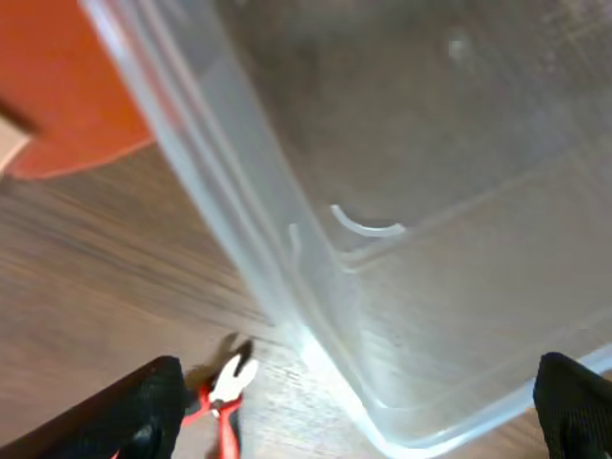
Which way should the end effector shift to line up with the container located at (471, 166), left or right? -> right
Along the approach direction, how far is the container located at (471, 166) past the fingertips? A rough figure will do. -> 0.13 m
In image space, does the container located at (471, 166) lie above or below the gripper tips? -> above
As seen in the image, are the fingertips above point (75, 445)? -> yes
